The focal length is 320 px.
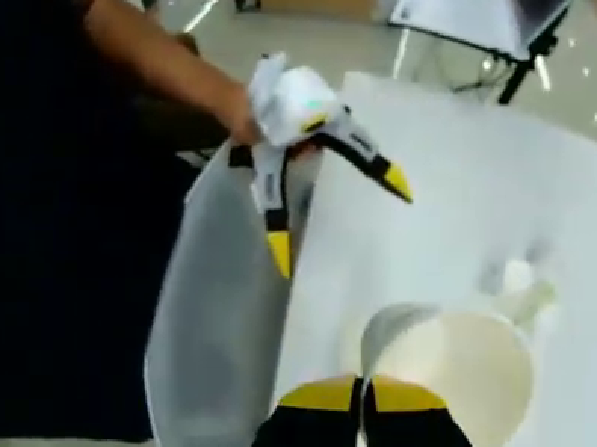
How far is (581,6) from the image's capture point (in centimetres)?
223.5

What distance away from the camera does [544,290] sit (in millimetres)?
346

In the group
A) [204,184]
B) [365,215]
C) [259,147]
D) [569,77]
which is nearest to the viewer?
[259,147]

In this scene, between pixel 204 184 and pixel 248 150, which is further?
pixel 204 184

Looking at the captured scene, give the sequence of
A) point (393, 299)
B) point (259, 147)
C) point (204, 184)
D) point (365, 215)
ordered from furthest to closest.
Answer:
1. point (365, 215)
2. point (393, 299)
3. point (204, 184)
4. point (259, 147)

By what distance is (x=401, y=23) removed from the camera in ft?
1.558

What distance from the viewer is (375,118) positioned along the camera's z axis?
0.557 meters

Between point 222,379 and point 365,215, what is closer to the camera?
point 222,379

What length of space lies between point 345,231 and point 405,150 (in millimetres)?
188

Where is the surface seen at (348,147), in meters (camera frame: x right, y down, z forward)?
(0.051, -0.081, 0.331)

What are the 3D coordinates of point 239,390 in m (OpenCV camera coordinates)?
(-0.092, 0.232, 0.406)

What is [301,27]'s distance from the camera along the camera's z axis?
6.032 feet

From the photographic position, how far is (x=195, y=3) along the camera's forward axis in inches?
84.74

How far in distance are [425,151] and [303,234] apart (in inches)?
10.25

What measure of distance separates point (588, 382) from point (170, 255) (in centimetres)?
68.5

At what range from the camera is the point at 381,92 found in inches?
22.92

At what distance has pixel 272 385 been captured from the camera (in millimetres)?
422

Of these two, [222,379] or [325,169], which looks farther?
[325,169]

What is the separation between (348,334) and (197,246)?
23.4 cm

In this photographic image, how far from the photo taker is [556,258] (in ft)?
1.402

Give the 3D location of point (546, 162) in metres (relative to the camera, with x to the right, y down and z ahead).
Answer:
(0.494, -0.133, 0.499)

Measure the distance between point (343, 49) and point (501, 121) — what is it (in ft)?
4.759

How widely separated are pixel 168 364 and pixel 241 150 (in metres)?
0.248
